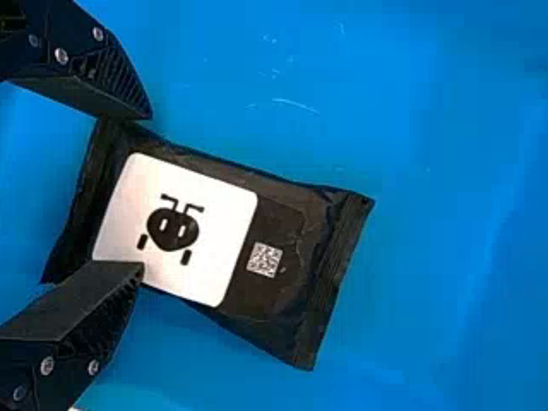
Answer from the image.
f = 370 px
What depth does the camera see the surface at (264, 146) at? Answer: ~196 mm
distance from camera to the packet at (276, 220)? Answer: ~177 mm
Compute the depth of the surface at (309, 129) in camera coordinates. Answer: ~195 mm
